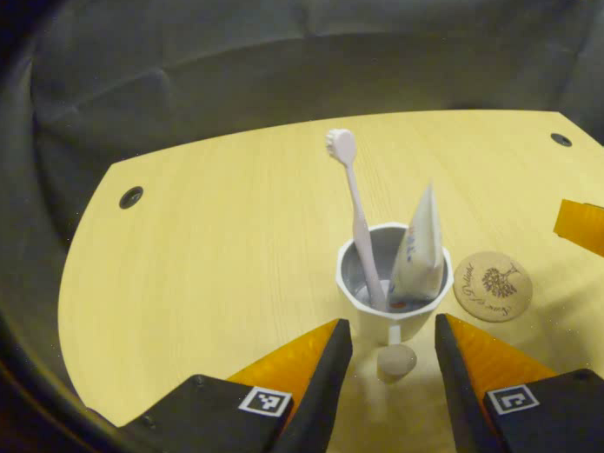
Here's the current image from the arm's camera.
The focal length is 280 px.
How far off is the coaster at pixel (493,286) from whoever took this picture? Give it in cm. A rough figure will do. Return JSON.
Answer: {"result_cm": 24}
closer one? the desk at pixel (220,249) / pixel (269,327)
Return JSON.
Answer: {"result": "pixel (269,327)"}
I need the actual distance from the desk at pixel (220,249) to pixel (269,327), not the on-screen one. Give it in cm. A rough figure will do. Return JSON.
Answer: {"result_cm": 13}
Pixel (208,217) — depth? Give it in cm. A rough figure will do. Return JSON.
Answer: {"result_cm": 38}
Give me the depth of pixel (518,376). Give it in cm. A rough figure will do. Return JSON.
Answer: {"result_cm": 6}
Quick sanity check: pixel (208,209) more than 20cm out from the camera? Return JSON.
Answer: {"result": true}
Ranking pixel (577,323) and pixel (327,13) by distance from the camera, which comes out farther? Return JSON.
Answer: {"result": "pixel (327,13)"}
